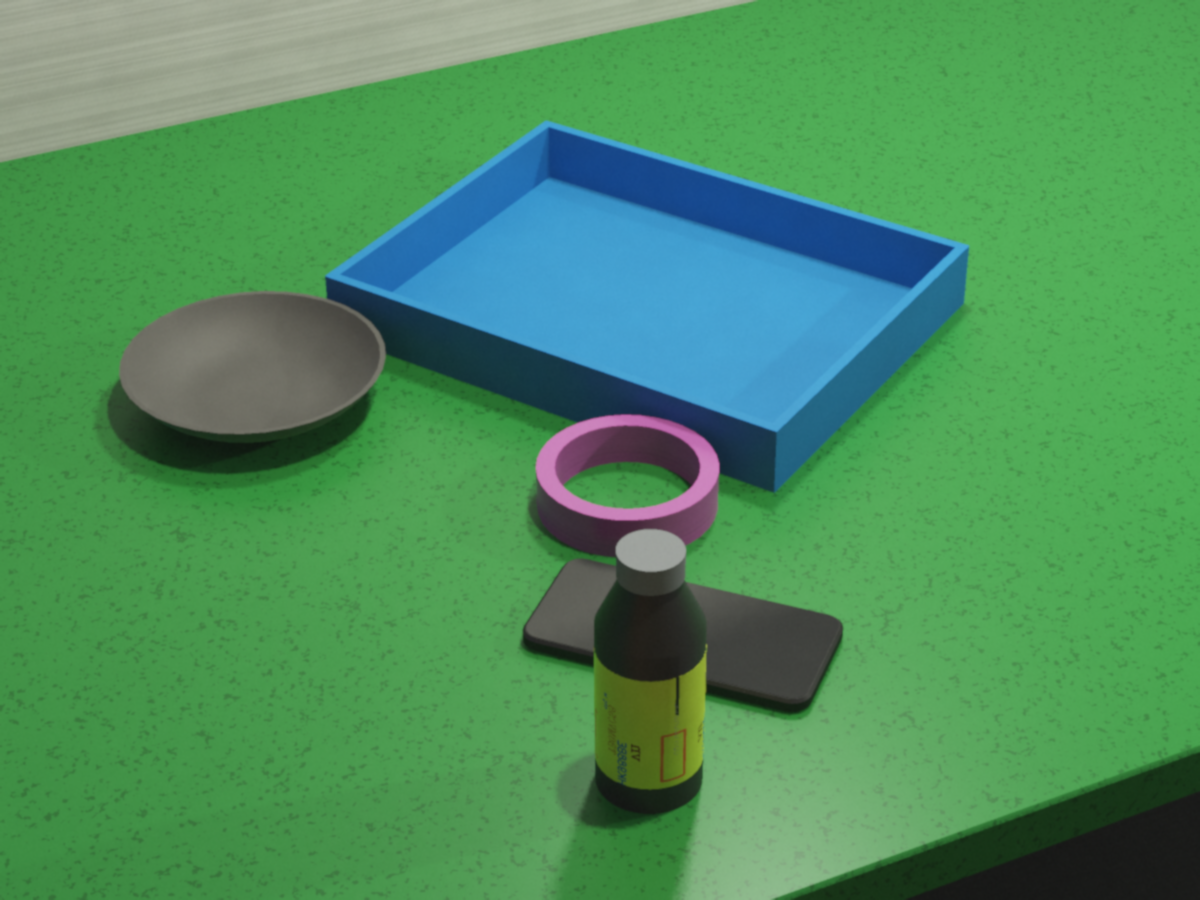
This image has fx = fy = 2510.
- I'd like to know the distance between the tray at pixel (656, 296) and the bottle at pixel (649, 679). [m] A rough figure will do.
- Going straight from the tray at pixel (656, 296) to the bottle at pixel (649, 679) covers 0.4 m.
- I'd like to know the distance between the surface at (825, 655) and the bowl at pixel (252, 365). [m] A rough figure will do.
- Going straight from the surface at (825, 655) to the bowl at pixel (252, 365) covers 0.4 m.
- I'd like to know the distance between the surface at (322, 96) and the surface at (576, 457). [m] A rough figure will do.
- Going straight from the surface at (322, 96) to the surface at (576, 457) covers 0.5 m.
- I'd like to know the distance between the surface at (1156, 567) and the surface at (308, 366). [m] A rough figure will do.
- Going straight from the surface at (1156, 567) to the surface at (308, 366) covers 0.5 m.
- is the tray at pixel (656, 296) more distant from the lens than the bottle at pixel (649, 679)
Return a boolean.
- True
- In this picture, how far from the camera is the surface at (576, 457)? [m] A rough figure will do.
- From where the picture was taken, the surface at (576, 457) is about 1.3 m away.
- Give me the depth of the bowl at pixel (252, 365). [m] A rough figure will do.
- Seen from the camera, the bowl at pixel (252, 365) lies at a depth of 1.4 m.
